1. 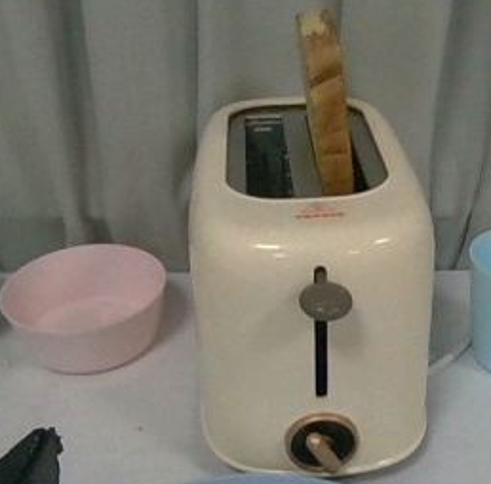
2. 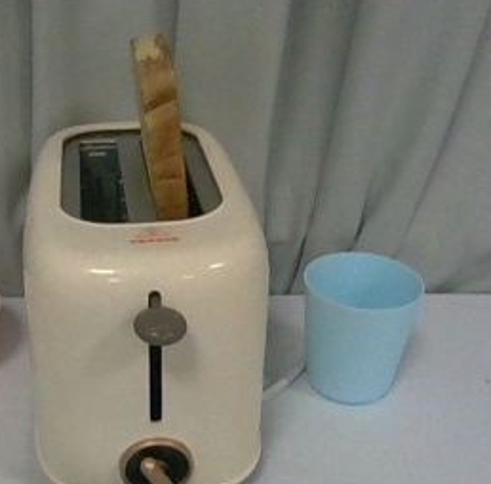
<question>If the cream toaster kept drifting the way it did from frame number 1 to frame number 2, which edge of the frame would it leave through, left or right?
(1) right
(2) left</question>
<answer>(2)</answer>
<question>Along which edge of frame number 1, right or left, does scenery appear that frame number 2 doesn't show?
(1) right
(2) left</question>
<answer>(2)</answer>
